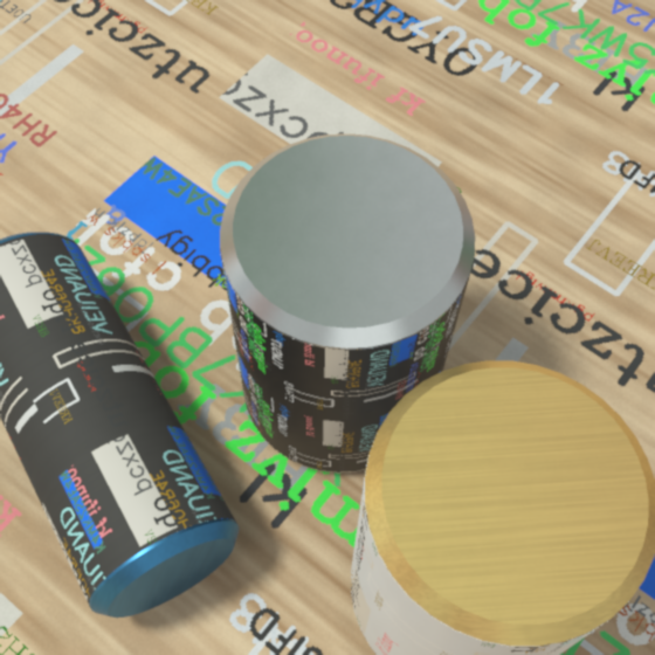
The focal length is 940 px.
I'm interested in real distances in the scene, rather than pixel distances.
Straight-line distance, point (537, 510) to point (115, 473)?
around 0.13 meters

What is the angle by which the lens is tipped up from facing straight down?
around 28 degrees

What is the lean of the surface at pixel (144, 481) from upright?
around 76 degrees

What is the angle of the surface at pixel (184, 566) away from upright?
around 0 degrees

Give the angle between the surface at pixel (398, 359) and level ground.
around 90 degrees

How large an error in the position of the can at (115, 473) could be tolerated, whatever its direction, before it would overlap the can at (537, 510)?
around 0.04 meters

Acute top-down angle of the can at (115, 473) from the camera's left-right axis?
around 59 degrees

